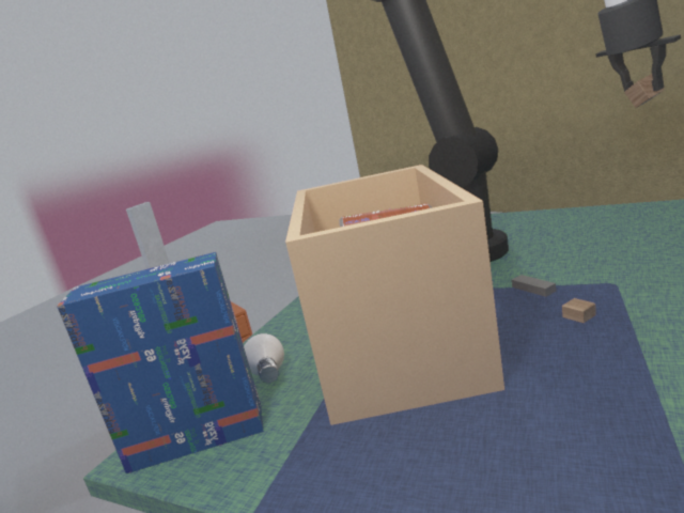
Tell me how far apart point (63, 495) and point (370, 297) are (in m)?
1.995

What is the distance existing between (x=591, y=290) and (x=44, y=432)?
2.581 meters

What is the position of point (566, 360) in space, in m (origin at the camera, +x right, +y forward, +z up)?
(0.266, 0.585, -0.123)

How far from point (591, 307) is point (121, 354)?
0.581 metres

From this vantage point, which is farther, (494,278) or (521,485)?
(494,278)

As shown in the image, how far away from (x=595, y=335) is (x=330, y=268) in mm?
364

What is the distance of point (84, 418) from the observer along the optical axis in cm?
243.9

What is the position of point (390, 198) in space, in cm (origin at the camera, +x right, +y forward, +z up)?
(7.6, 77.6, 9.2)

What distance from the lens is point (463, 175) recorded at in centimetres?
88.4

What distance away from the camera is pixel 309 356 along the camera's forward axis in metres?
0.723

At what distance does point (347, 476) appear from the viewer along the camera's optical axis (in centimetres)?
47.9

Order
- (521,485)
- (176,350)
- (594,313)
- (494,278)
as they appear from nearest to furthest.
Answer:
(521,485) → (176,350) → (594,313) → (494,278)

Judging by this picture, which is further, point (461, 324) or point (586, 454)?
point (461, 324)

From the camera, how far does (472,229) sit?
0.499 meters

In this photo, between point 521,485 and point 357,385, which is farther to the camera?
point 357,385

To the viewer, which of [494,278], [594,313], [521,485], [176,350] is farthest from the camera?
[494,278]

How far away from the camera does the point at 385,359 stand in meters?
0.538

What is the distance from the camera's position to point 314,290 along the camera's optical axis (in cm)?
51.0

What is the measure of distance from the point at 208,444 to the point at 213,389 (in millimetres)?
69

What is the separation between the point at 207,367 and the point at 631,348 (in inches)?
19.22

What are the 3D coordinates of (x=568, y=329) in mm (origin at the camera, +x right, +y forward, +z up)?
(297, 649, -96)

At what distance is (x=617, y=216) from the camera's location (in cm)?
102.6

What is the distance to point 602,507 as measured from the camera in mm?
391
